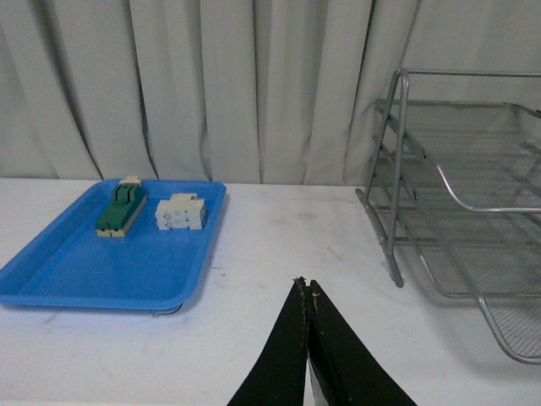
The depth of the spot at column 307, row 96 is 62.3cm.
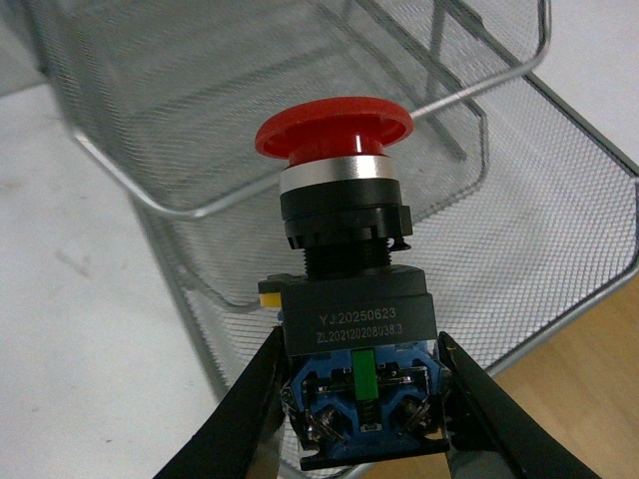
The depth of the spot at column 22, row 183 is 35.9cm.
